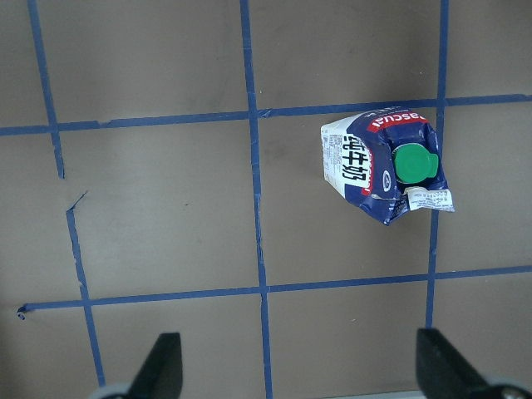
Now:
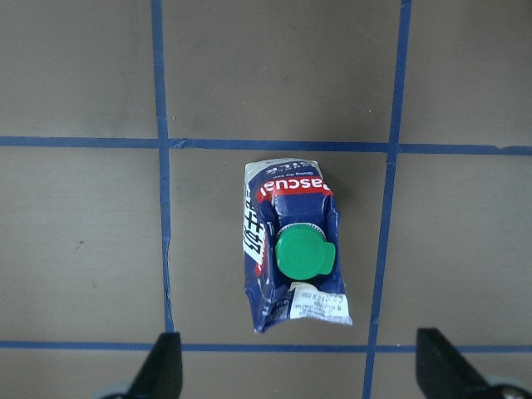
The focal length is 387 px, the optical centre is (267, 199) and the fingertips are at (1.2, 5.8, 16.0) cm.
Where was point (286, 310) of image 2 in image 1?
[405, 206]
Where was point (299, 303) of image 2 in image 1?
[414, 200]
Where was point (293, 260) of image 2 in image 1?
[408, 169]
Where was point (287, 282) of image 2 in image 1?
[402, 188]
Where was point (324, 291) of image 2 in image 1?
[432, 189]
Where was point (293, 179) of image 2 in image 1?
[396, 115]
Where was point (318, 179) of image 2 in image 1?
[414, 113]
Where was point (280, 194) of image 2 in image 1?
[390, 125]
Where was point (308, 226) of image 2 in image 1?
[415, 145]
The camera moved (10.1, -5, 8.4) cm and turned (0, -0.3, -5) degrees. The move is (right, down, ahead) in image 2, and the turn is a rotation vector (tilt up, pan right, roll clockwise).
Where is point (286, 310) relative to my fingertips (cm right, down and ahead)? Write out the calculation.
Match in image 1: (405, 206)
Lens distortion: small
With the camera's turn undone = (405, 206) rotated by (0, 0.3, 5) degrees = (406, 218)
Shift in x = 406 - 286 = 120 px
Pixels from centre = 406 - 267 = 139 px
Depth = (focal length · move right - pixels from centre · move ahead) / shift = (387 · 10.1 - 139 · 8.4) / 120 = (3908.7 - 1167.6) / 120 = 2741.1 / 120 = 22.8 cm
Right of the camera = (x - centre x) · depth / focal length = (286 - 267) · 22.8 / 387 = 1.1 cm
Down from the camera = (y - centre y) · depth / focal length = (310 - 199) · 22.8 / 387 = 6.5 cm
Offset = (right, down, depth) - fingertips = (1.1, 6.5, 22.8) - (1.2, 5.8, 16.0) = (-0.1, 0.7, 6.8) cm
Would the fingertips close on that exact spot? no
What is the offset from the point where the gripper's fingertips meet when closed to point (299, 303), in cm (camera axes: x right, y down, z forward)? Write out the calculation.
Match in image 1: (414, 200)
Lens distortion: small
With the camera's turn undone = (414, 200) rotated by (0, 0.3, 5) degrees = (416, 213)
Shift in x = 416 - 299 = 117 px
Pixels from centre = 416 - 267 = 149 px
Depth = (focal length · move right - pixels from centre · move ahead) / shift = (387 · 10.1 - 149 · 8.4) / 117 = (3908.7 - 1251.6) / 117 = 2657.1 / 117 = 22.7 cm
Right of the camera = (x - centre x) · depth / focal length = (299 - 267) · 22.7 / 387 = 1.9 cm
Down from the camera = (y - centre y) · depth / focal length = (303 - 199) · 22.7 / 387 = 6.1 cm
Offset = (right, down, depth) - fingertips = (1.9, 6.1, 22.7) - (1.2, 5.8, 16.0) = (0.7, 0.3, 6.7) cm
Would the fingertips close on that exact spot? no
